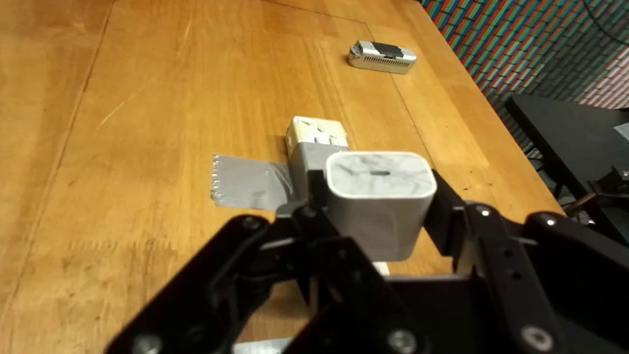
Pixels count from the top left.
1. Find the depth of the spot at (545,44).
111.3 centimetres.
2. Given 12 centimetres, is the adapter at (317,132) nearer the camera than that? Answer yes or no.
No.
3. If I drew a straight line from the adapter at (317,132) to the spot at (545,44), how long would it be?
114.6 centimetres.
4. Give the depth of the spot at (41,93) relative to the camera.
26.5 centimetres.
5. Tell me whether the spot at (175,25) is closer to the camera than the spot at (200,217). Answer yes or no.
No.
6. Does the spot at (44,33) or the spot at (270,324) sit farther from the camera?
The spot at (44,33).
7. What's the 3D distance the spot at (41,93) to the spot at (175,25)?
15.5 centimetres.
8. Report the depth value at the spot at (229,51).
37.4 centimetres.
